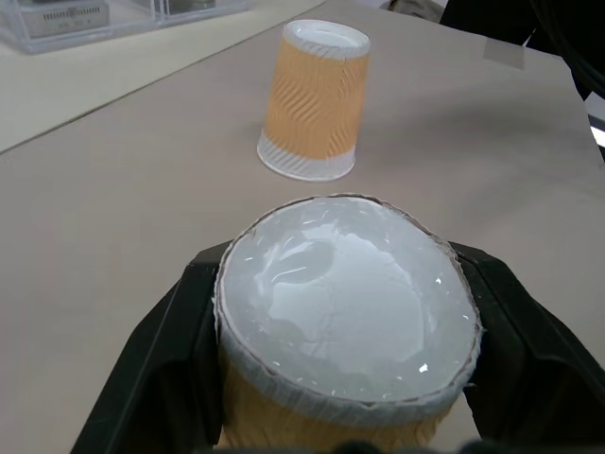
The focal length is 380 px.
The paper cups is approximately 0.060 m in width.
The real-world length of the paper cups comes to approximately 0.101 m.
